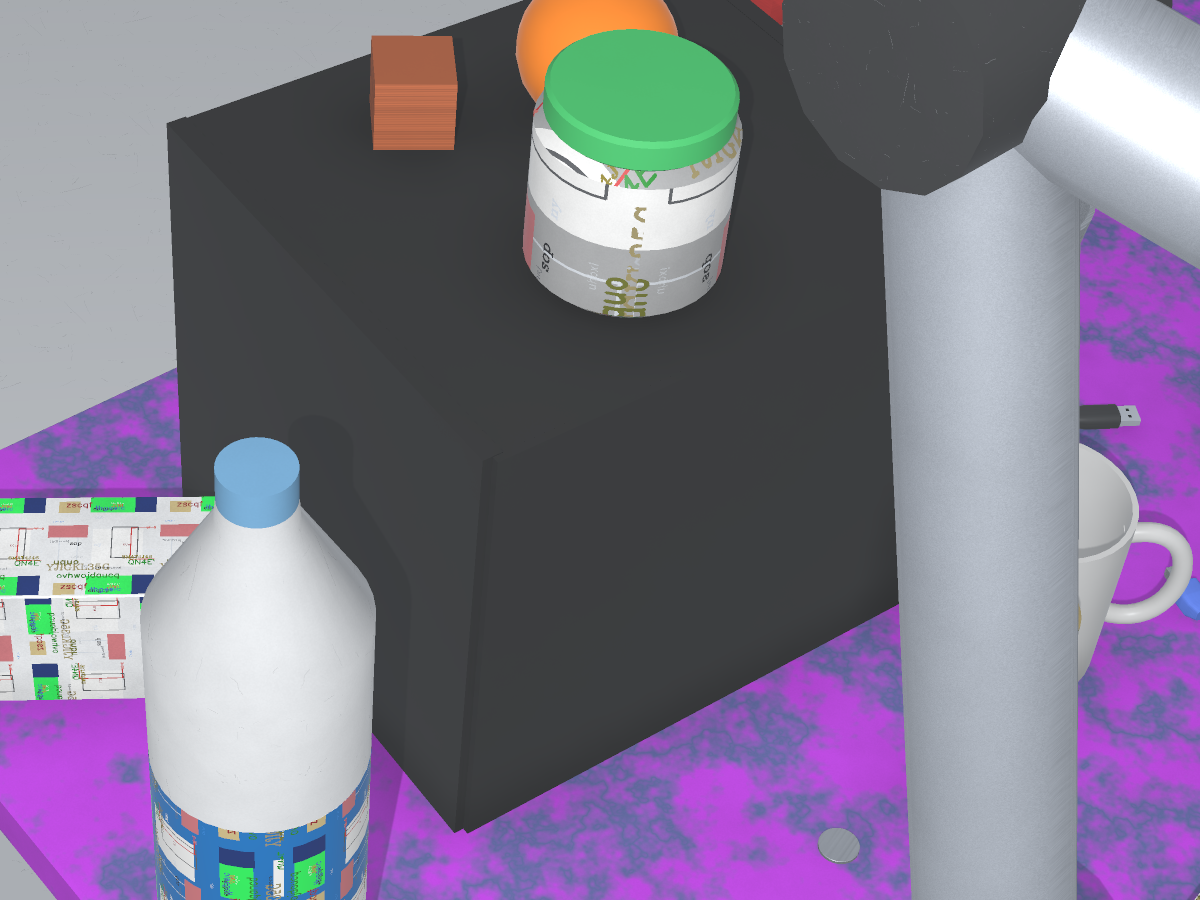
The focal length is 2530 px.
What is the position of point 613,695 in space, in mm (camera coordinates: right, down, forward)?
(6, 114, 1175)

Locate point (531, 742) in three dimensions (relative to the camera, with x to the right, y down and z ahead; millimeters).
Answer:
(-31, 134, 1156)

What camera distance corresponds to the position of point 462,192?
111.8 cm

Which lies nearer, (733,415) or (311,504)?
(733,415)

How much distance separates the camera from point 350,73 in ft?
3.848

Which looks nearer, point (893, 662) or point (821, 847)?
point (821, 847)

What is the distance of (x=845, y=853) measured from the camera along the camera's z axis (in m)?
1.181

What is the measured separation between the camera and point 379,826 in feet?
3.843

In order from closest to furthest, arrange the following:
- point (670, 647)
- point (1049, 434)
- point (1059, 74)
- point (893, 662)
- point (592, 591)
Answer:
point (1059, 74)
point (1049, 434)
point (592, 591)
point (670, 647)
point (893, 662)

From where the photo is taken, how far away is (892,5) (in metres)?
0.656

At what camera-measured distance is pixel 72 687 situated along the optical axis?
120.1cm

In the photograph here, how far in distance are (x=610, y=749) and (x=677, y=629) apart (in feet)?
0.245

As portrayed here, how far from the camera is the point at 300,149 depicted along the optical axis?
1.130m

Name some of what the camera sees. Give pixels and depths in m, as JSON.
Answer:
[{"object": "jar", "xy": [632, 173], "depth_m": 1.012}, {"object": "bottle", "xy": [259, 697], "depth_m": 0.919}]

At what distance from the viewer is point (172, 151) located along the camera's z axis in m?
1.141

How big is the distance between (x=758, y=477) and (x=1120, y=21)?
19.26 inches

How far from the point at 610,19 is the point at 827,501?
0.248m

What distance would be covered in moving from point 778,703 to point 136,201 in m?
1.765
